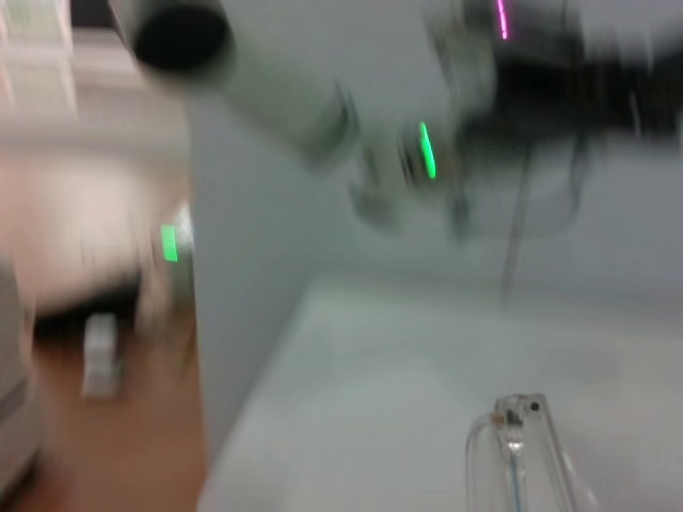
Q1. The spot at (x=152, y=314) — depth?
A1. 201.0 cm

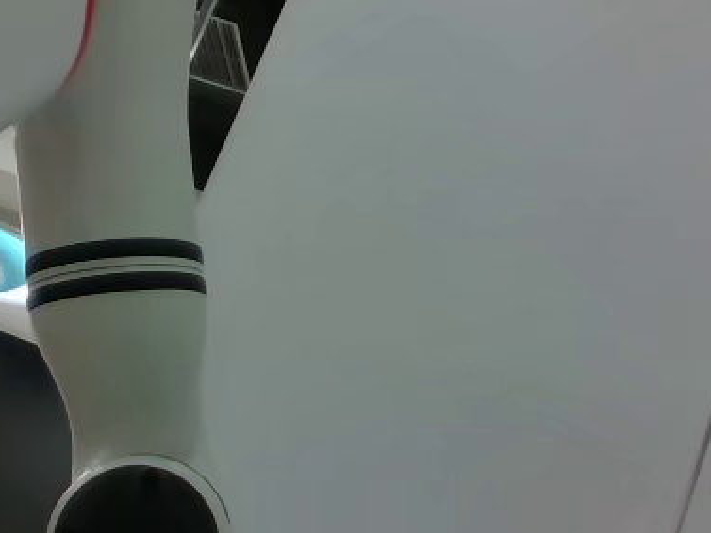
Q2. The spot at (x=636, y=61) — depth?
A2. 84.2 cm

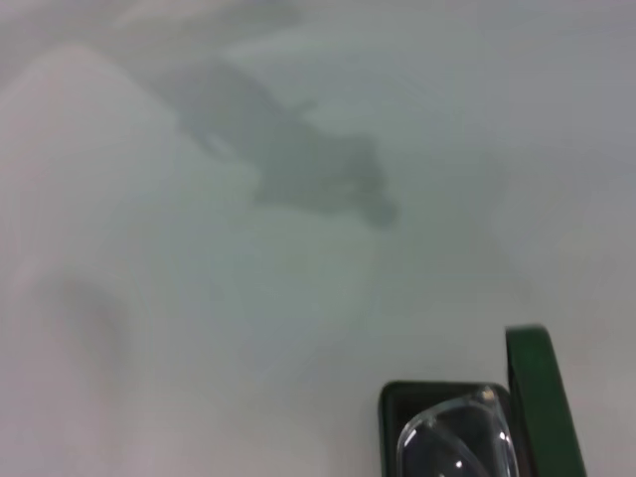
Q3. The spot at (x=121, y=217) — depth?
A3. 36.3 cm

